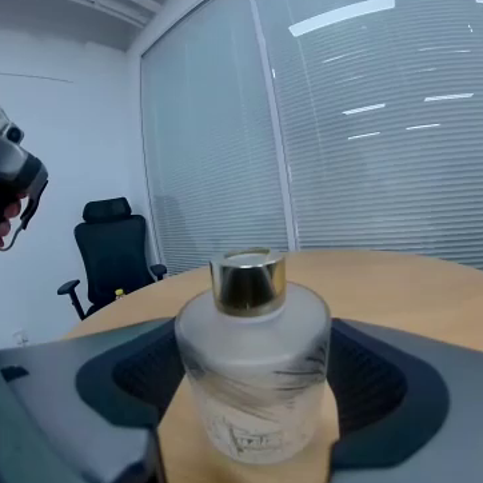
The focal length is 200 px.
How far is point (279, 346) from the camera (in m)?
0.06
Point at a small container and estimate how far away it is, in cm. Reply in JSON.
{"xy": [252, 387], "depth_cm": 5.9}
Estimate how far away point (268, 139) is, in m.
0.87
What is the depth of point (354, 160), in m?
0.71
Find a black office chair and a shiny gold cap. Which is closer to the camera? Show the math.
Black office chair: at (110, 242), depth ≈ 124.1 cm
Shiny gold cap: at (250, 282), depth ≈ 6.8 cm
Compare the depths: 6.8 < 124.1
Answer: shiny gold cap
